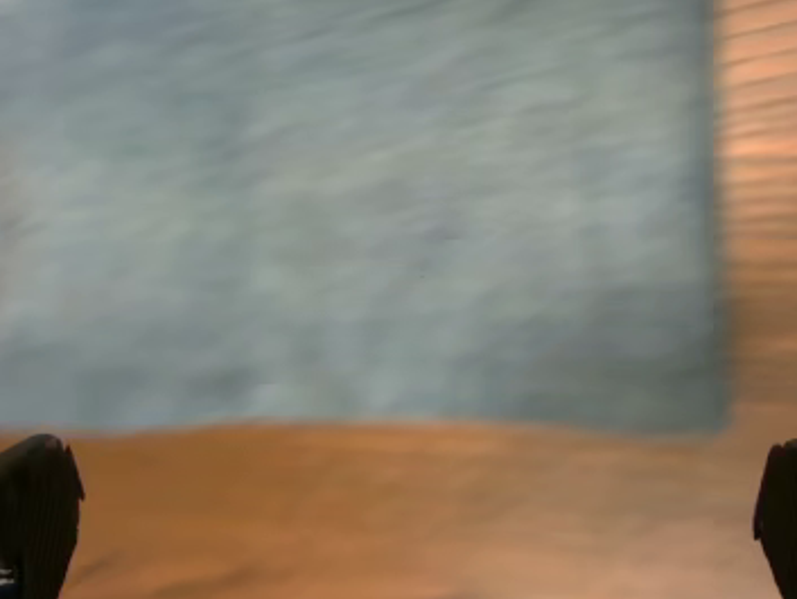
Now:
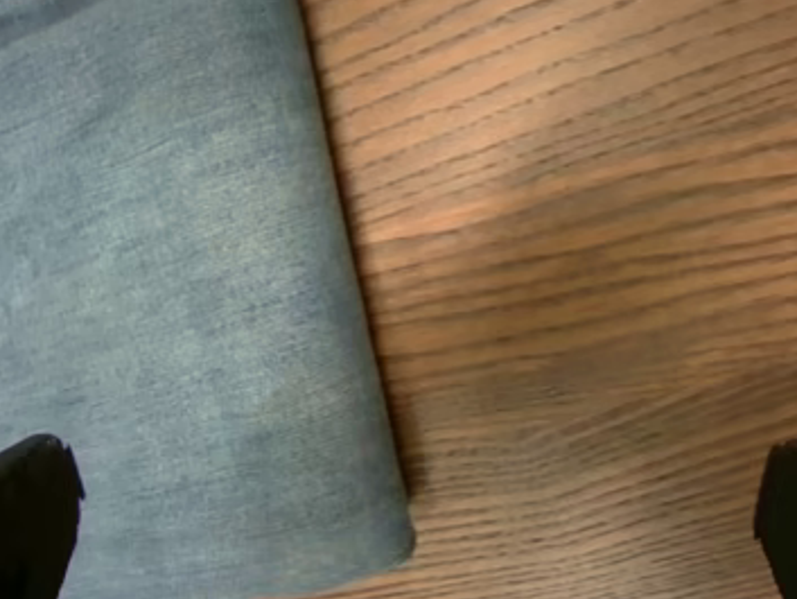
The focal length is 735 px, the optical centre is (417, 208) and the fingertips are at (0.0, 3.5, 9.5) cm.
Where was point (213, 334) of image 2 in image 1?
[597, 196]
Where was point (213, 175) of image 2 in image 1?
[626, 61]
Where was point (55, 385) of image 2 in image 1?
[437, 219]
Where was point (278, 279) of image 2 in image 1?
[668, 159]
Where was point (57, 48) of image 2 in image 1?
out of view
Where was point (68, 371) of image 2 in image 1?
[453, 209]
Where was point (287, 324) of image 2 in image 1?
[668, 198]
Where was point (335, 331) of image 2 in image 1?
[703, 215]
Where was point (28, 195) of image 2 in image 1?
[452, 56]
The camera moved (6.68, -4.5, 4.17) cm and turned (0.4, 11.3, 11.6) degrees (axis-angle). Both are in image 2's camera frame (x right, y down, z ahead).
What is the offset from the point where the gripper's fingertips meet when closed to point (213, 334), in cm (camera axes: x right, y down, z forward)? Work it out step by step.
In image 1: (597, 196)
Lens distortion: small
With the camera's turn undone = (597, 196) rotated by (-0.4, -11.3, -11.6) degrees = (444, 181)
Disparity in x = 444 − 213 = 231 px
Pixels from centre = 444 − 417 = 27 px
Depth = (focal length × move right − pixels from centre × move ahead) ÷ disparity = (735 × 6.68 − 27 × 4.17) ÷ 231 = (4909.8 − 112.59) ÷ 231 = 4797.21 ÷ 231 = 20.8 cm
Right of the camera = (x − centre x) × depth ÷ focal length = (213 − 417) × 20.8 ÷ 735 = -5.8 cm
Down from the camera = (y − centre y) × depth ÷ focal length = (334 − 208) × 20.8 ÷ 735 = 3.6 cm
From the fingertips = (right, down, depth) − fingertips = (-5.8, 3.6, 20.8) − (0.0, 3.5, 9.5) = (-5.8, 0.1, 11.3) cm
Between the fingers? no
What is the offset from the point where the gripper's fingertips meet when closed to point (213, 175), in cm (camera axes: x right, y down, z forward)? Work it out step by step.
In image 1: (626, 61)
Lens distortion: small
With the camera's turn undone = (626, 61) rotated by (-0.4, -11.3, -11.6) degrees = (445, 47)
Disparity in x = 445 − 213 = 232 px
Pixels from centre = 445 − 417 = 28 px
Depth = (focal length × move right − pixels from centre × move ahead) ÷ disparity = (735 × 6.68 − 28 × 4.17) ÷ 232 = (4909.8 − 116.76) ÷ 232 = 4793.04 ÷ 232 = 20.7 cm
Right of the camera = (x − centre x) × depth ÷ focal length = (213 − 417) × 20.7 ÷ 735 = -5.7 cm
Down from the camera = (y − centre y) × depth ÷ focal length = (175 − 208) × 20.7 ÷ 735 = -0.9 cm
From the fingertips = (right, down, depth) − fingertips = (-5.7, -0.9, 20.7) − (0.0, 3.5, 9.5) = (-5.7, -4.4, 11.2) cm
Between the fingers? no
